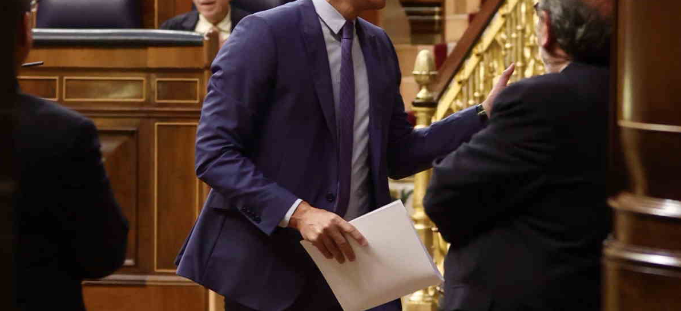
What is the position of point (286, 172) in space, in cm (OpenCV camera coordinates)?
(-11, 4, 562)

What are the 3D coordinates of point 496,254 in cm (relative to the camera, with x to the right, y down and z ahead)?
(28, 17, 469)

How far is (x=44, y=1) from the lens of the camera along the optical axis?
1366cm

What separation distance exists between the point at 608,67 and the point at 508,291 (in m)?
0.45

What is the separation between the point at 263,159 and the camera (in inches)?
222

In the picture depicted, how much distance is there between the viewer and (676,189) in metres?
3.08

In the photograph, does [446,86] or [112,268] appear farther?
[446,86]

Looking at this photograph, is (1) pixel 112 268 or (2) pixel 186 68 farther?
(2) pixel 186 68

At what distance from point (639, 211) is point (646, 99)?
0.13 metres

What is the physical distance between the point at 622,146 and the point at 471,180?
4.39 ft

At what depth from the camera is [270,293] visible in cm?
556

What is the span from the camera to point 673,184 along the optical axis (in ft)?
10.1

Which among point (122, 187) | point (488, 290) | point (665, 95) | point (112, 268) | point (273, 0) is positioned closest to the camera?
point (665, 95)

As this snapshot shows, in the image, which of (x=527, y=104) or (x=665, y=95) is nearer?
(x=665, y=95)

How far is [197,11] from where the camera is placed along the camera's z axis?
1291 centimetres

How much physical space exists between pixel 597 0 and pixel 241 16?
26.1 feet

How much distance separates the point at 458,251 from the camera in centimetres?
482

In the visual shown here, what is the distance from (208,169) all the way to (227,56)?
0.27m

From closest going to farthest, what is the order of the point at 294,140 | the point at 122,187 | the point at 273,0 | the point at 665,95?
the point at 665,95, the point at 294,140, the point at 122,187, the point at 273,0

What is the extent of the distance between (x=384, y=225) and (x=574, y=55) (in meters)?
0.74

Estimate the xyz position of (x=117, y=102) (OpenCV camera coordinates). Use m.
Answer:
(-0.80, -0.19, 9.48)

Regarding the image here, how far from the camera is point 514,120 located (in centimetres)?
452

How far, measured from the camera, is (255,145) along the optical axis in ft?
18.6
